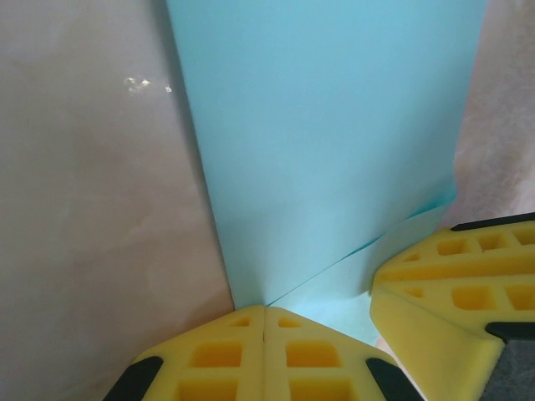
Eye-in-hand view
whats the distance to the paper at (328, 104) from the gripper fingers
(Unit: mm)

Approximately 62 mm.

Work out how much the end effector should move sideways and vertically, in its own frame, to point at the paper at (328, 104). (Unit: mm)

16 mm right, then 58 mm up.

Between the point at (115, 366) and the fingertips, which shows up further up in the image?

The fingertips.

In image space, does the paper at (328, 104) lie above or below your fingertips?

Above.

